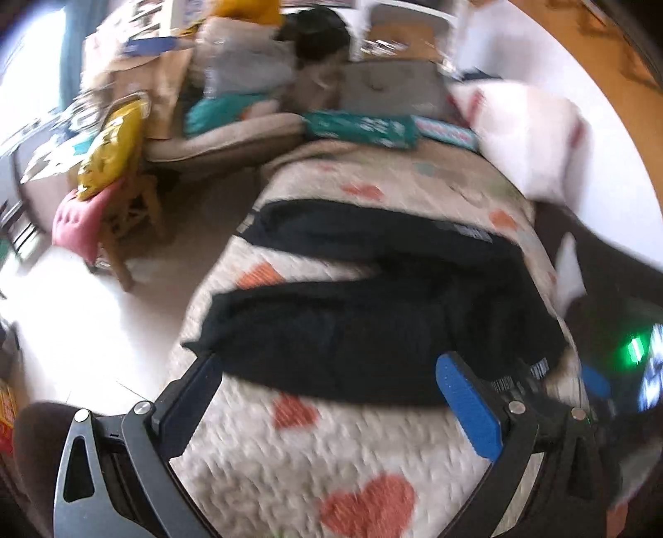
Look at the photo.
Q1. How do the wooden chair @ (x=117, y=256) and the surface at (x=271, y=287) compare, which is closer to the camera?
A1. surface at (x=271, y=287)

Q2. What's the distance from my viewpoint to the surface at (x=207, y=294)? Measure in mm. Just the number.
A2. 349

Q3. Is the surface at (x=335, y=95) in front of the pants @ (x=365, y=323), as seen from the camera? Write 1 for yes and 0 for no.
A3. 0

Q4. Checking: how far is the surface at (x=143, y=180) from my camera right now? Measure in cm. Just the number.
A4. 65.0

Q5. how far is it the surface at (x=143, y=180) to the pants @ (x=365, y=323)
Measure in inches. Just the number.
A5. 33.5

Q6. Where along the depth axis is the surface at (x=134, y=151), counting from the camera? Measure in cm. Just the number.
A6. 55.4

